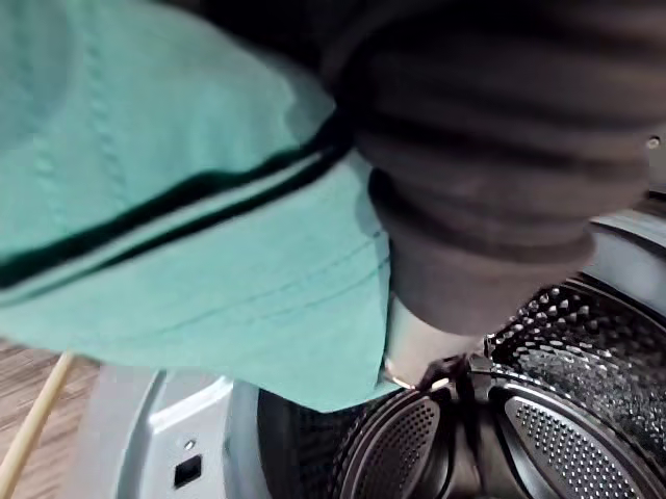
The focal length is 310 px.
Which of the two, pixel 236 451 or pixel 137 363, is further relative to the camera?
pixel 236 451

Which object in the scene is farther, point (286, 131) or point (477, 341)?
point (477, 341)

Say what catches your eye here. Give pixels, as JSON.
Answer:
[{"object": "perforated steel drum", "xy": [562, 417]}]

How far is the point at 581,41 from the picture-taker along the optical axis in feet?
0.118

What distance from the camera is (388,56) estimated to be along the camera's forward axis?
50 millimetres

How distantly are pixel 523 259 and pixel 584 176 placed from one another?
1.7 cm

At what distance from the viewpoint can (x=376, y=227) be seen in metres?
0.071

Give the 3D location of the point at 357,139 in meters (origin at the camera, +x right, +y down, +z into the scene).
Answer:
(0.003, -0.023, 0.062)

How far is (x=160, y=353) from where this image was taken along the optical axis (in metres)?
0.066

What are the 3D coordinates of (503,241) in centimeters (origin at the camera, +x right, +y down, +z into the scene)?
(3.0, -0.3, 5.9)

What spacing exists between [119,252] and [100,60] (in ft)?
0.095

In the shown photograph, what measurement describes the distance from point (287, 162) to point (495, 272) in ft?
0.151

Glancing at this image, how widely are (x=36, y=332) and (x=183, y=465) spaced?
159 millimetres

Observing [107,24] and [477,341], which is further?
[477,341]

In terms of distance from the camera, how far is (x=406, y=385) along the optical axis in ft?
0.375

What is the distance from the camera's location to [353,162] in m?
0.065

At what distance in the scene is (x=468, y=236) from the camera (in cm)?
5.9

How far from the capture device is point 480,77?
0.150 ft
